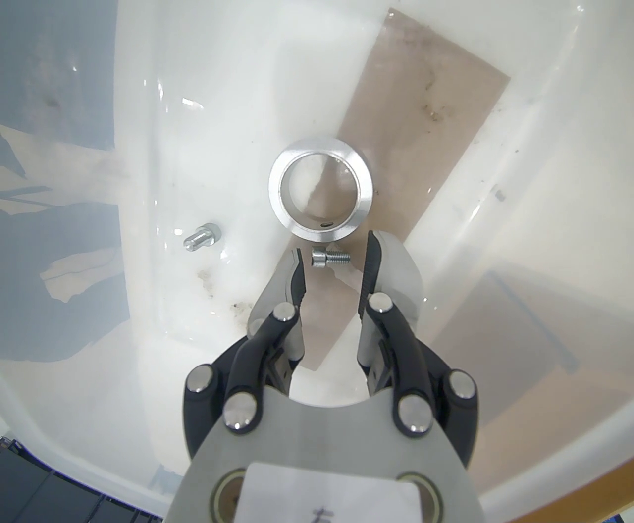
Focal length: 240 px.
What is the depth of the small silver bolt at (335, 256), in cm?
13.9
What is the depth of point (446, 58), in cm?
9.6
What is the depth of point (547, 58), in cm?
9.2
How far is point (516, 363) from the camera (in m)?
0.105
